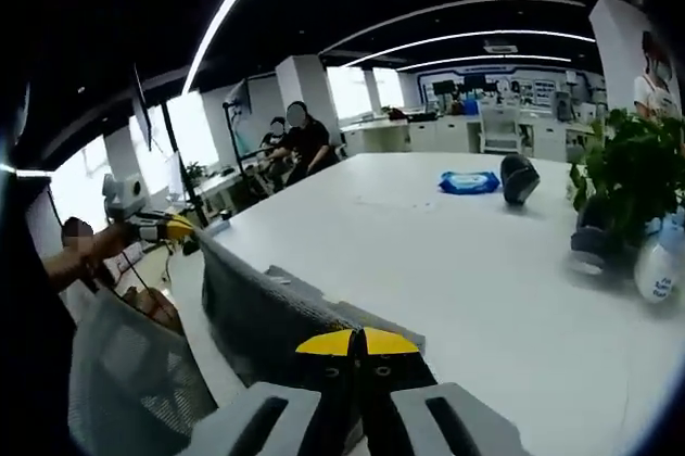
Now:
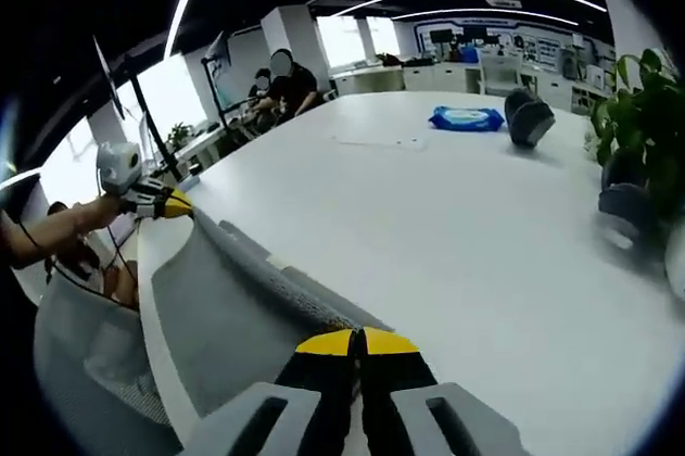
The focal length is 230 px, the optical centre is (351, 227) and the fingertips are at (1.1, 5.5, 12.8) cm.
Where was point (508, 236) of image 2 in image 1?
[499, 276]
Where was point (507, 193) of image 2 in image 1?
[499, 245]
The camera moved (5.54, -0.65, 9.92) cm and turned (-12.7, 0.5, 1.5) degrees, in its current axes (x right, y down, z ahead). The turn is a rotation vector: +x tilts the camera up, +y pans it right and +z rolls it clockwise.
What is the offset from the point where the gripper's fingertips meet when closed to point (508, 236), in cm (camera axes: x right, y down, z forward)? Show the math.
In image 1: (499, 276)
Lens distortion: too large to triangulate
Estimated depth ≈ 21.1 cm
Right of the camera ≈ 17.4 cm
Down from the camera ≈ 1.0 cm
From the fingertips = (right, down, depth) - fingertips = (17.4, 1.0, 21.1) - (1.1, 5.5, 12.8) = (16.3, -4.5, 8.3) cm
If I closed now, would that point be between the fingertips? no
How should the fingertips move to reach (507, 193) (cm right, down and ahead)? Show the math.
In image 1: (499, 245)
Lens distortion: too large to triangulate
Estimated depth ≈ 26.1 cm
Right of the camera ≈ 21.5 cm
Down from the camera ≈ -4.6 cm
From the fingertips = (right, down, depth) - fingertips = (21.5, -4.6, 26.1) - (1.1, 5.5, 12.8) = (20.4, -10.1, 13.3) cm
If I closed now, would that point be between the fingertips? no
